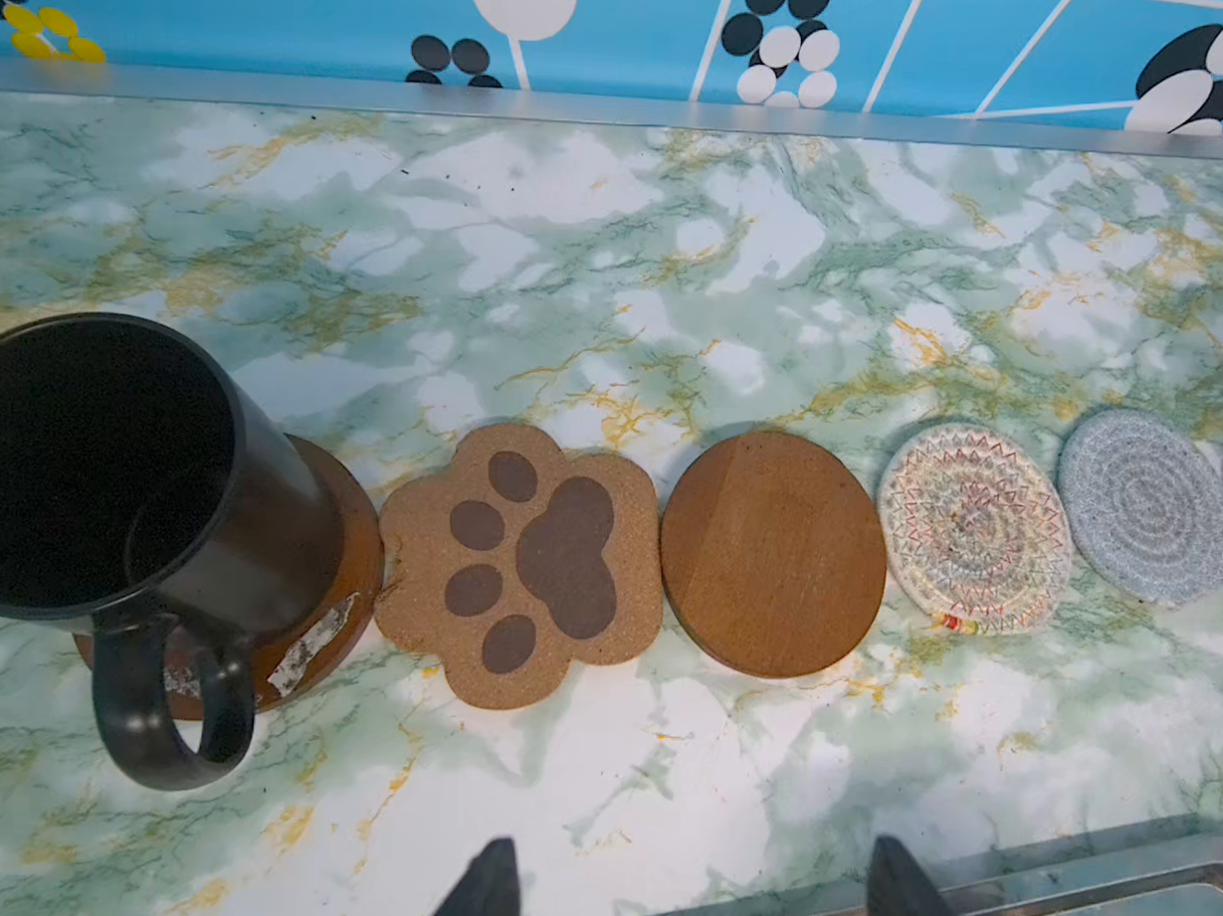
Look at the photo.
### Where should a robot be, left or right of the black mug at <108, 472>, to push it away from the side edge of the picture it's nearest?
1. left 2. right
1

### To make the bare brown disc at <774, 554> bump the grey-blue crocheted round at <1150, 505> by a sideways shove, should the shove go leftward or rightward, as the camera sees it?
1. rightward 2. leftward
1

### Which half of the photo could you skip when looking for the cream crocheted round at <974, 530>, left or right?
1. left 2. right
1

### A person stands across from the camera looking straight at it. To that person, is the black mug at <108, 472> on the left or right side of the grey-blue crocheted round at <1150, 505>?
1. left 2. right
2

### Compared with the black mug at <108, 472>, does the grey-blue crocheted round at <1150, 505> need the focus ring turned more toward minimum focus?
1. yes 2. no
2

### If the cream crocheted round at <974, 530> is struck on the side facing toward the bare brown disc at <774, 554>, which way does it get knocked from the camera's view, left or right?
1. left 2. right
2

